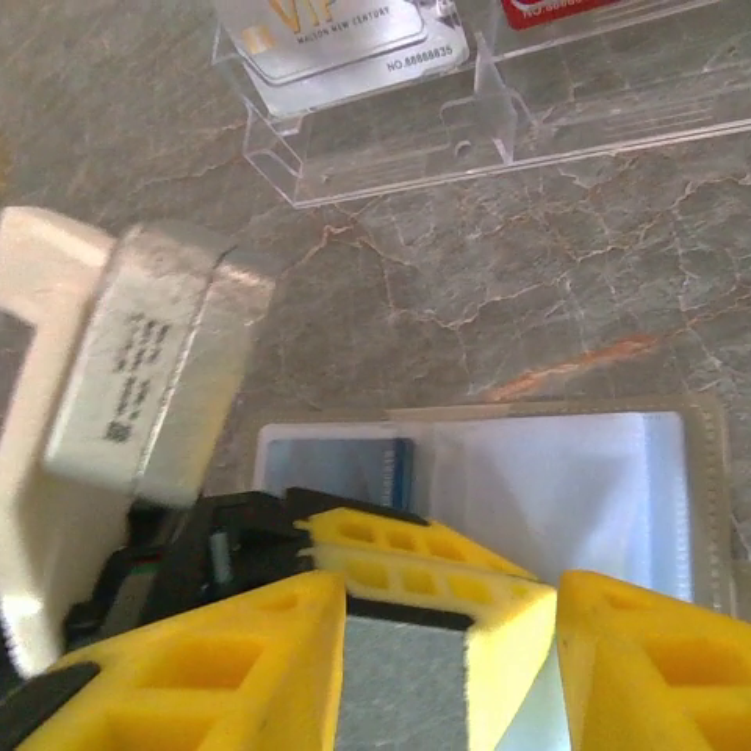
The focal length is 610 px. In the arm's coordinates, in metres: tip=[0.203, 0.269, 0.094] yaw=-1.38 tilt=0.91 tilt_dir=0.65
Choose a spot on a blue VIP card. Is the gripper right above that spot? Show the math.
Blue VIP card: at (370, 470)
Where the gripper would land: (604, 591)
Offset right in the picture ~ -0.071 m
Offset up in the picture ~ 0.036 m
Picture right, in the arm's axes = (cos(yaw), sin(yaw)) = (cos(-1.38), sin(-1.38)) = (0.190, -0.982)
Picture up, in the arm's axes = (-sin(yaw), cos(yaw)) = (0.982, 0.190)
Move = offset right * picture right + offset up * picture up = -0.071 * (0.190, -0.982) + 0.036 * (0.982, 0.190) = (0.022, 0.077) m
New position = tip + move = (0.203, 0.269) + (0.022, 0.077) = (0.225, 0.346) m
Length of the move = sqrt(0.022**2 + 0.077**2) = 0.080 m
Lined up (within 0.02 m)? 0.080 >= 0.02, so no
